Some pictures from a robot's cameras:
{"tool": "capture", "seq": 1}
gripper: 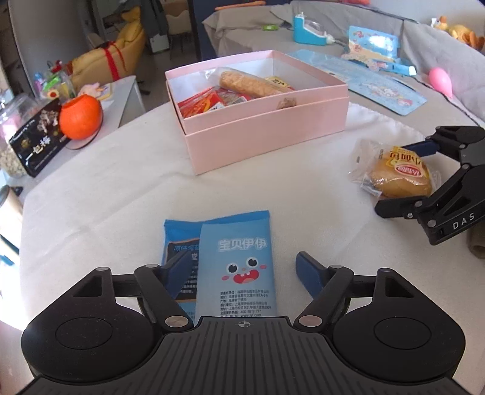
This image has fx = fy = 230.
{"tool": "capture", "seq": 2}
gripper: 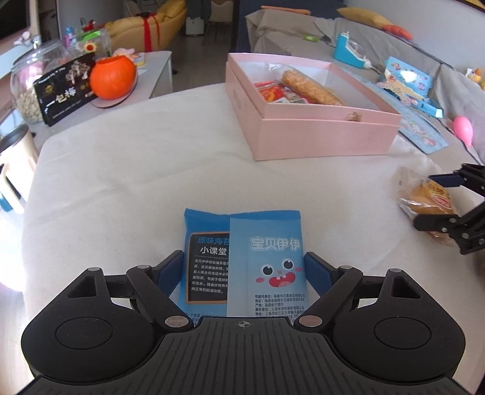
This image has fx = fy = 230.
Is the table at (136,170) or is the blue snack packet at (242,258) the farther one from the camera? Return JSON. {"answer": "table"}
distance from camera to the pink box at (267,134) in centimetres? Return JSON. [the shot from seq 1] {"answer_cm": 23.1}
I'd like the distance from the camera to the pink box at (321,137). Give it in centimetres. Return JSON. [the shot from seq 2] {"answer_cm": 22.8}
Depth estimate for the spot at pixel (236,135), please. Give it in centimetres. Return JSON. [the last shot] {"answer_cm": 26.5}
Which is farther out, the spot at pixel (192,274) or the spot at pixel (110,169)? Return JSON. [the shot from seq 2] {"answer": "spot at pixel (110,169)"}
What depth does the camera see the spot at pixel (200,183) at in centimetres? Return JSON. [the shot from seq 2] {"answer_cm": 21.0}
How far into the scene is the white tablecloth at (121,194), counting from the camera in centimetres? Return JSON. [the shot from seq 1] {"answer_cm": 22.9}
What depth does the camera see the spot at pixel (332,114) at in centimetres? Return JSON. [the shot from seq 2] {"answer_cm": 20.9}
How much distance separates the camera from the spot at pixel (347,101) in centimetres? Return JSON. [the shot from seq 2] {"answer_cm": 33.2}
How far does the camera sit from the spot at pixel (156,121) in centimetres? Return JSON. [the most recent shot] {"answer_cm": 27.6}
